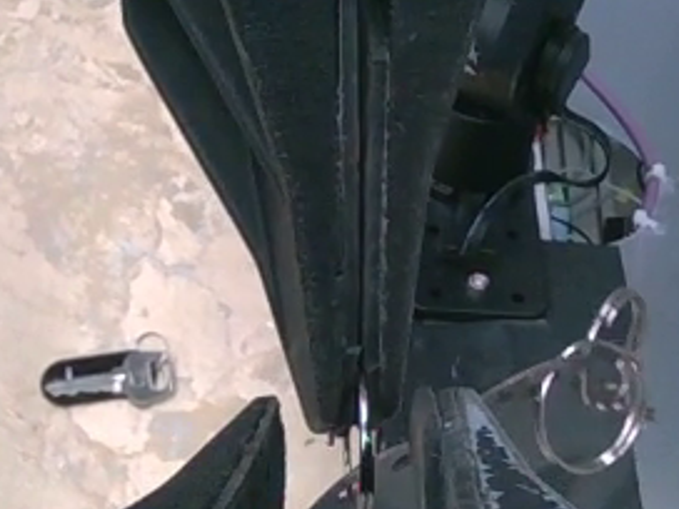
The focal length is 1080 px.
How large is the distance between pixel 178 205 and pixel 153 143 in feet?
0.155

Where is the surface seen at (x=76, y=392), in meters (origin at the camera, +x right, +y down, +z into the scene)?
(-0.112, 0.059, 0.474)

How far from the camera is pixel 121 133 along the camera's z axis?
583 mm

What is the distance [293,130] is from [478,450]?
0.044 metres

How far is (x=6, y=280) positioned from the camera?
0.514 m

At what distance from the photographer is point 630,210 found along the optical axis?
0.561 m

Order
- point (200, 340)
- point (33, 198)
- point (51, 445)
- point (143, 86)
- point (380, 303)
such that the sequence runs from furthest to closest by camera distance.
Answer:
point (143, 86), point (33, 198), point (200, 340), point (51, 445), point (380, 303)

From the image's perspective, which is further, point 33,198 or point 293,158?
point 33,198

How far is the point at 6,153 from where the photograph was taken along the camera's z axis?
56.7 centimetres

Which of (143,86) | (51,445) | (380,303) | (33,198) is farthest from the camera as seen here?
(143,86)

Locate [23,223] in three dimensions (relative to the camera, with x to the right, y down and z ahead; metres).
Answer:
(-0.153, -0.016, 0.538)

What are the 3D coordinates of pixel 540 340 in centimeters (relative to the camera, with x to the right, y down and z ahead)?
(9.6, 4.1, 50.3)

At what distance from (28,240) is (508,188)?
23.4 centimetres

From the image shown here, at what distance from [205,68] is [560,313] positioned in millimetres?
378

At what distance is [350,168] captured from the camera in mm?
137

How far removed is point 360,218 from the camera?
0.140 meters

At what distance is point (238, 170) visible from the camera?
16.2 cm

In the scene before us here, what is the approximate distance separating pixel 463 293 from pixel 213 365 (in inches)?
4.80

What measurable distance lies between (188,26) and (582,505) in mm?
352

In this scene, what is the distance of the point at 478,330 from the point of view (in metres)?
0.507

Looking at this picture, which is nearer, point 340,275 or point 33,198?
point 340,275

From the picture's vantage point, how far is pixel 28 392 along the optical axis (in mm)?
476
